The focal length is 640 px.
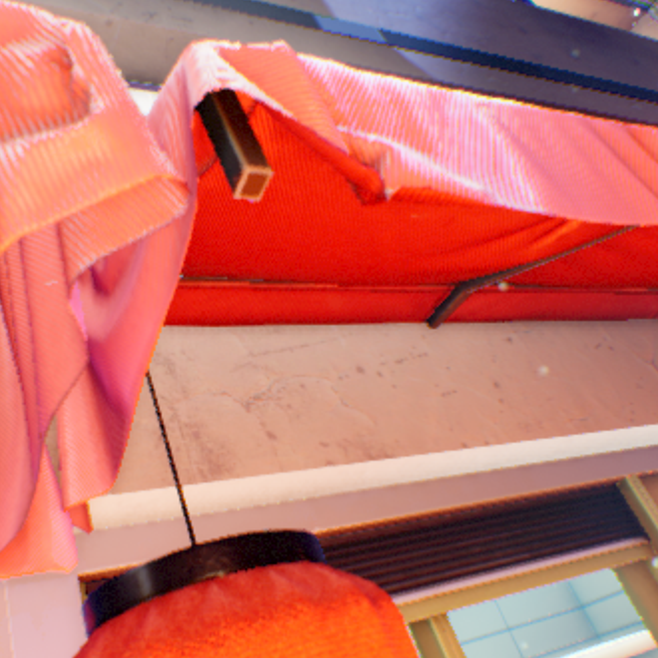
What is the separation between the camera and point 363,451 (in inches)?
70.7

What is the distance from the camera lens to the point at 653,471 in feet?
8.38

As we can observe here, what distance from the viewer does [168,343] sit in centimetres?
172

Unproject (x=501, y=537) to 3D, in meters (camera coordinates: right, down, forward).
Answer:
(0.52, 0.66, 2.07)

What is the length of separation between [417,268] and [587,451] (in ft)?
4.95

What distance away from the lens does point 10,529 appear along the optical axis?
3.12 ft

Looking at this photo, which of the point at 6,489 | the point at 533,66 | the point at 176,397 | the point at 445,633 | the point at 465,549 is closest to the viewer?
the point at 6,489

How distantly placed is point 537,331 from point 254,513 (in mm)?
1414

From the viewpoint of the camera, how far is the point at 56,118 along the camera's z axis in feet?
1.85

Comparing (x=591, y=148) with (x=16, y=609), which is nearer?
(x=591, y=148)

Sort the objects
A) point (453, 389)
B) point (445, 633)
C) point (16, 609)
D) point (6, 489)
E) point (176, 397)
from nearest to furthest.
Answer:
point (6, 489), point (16, 609), point (176, 397), point (445, 633), point (453, 389)

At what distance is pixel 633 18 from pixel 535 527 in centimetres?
785

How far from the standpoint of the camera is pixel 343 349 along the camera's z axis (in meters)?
2.02

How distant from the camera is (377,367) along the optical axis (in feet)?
6.70

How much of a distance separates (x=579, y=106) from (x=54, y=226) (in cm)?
421

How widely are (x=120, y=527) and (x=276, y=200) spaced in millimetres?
878

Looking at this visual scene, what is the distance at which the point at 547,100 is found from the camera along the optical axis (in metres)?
4.21

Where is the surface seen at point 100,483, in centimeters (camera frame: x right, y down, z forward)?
(-44, 30, 115)

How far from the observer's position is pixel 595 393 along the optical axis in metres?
2.48

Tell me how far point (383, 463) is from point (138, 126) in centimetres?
145

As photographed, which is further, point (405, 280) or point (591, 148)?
point (405, 280)

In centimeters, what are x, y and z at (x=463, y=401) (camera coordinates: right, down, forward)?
(41, 24, 212)

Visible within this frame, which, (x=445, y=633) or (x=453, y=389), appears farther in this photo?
(x=453, y=389)
